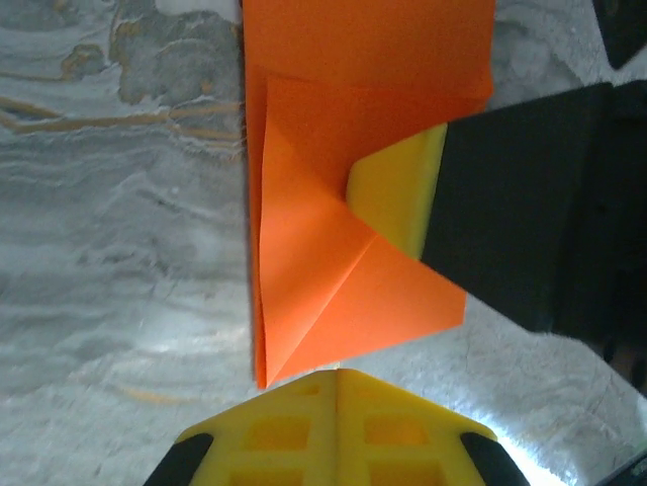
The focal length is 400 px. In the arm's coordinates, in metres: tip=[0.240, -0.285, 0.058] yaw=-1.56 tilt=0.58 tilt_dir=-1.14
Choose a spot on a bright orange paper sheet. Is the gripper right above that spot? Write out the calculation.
Bright orange paper sheet: pixel (349, 76)
Spot straight below the gripper: (267, 328)
Gap right in the picture ≈ 0.030 m
Gap up in the picture ≈ 0.079 m
Picture right, in the arm's axes = (cos(yaw), sin(yaw)) = (cos(-1.56), sin(-1.56)) = (0.011, -1.000)
Picture up, in the arm's axes = (-sin(yaw), cos(yaw)) = (1.000, 0.011)
Move = gap right · picture right + gap up · picture up = 0.030 · (0.011, -1.000) + 0.079 · (1.000, 0.011) = (0.079, -0.029) m
Goal = tip + move = (0.240, -0.285) + (0.079, -0.029) = (0.319, -0.314) m
Distance to move = √(0.079² + (-0.029)²) = 0.084 m
Lined up (within 0.02 m)? 0.084 ≥ 0.02, so no
